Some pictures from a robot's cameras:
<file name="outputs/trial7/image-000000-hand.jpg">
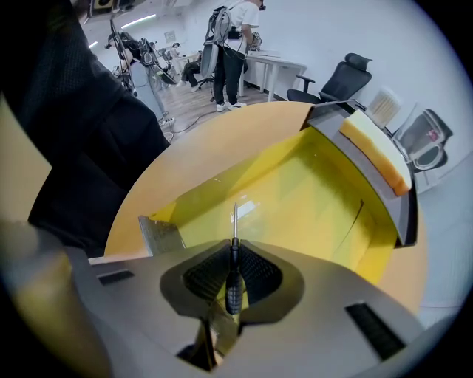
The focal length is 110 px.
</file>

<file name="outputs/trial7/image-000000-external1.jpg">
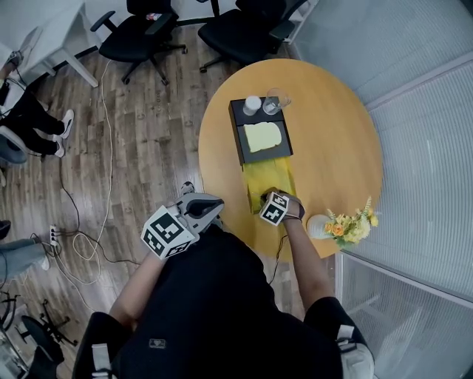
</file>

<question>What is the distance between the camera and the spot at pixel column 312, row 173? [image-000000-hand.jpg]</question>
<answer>About 0.15m.</answer>
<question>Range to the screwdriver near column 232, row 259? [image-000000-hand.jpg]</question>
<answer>About 0.10m.</answer>
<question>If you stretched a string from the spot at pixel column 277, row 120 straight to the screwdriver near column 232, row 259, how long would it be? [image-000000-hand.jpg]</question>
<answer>About 0.26m.</answer>
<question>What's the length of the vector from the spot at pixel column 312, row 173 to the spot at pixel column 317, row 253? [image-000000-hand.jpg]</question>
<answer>About 0.11m.</answer>
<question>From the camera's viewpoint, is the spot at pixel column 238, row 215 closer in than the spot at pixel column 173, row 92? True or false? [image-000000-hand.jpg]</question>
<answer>True.</answer>
